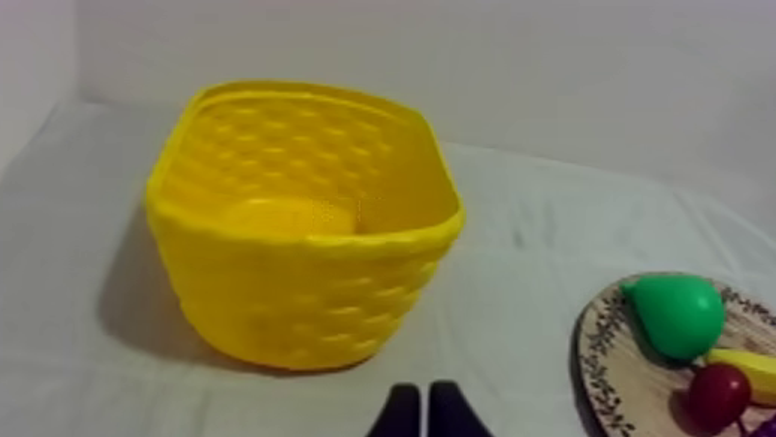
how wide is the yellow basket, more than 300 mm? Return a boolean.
false

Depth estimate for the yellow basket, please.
506 mm

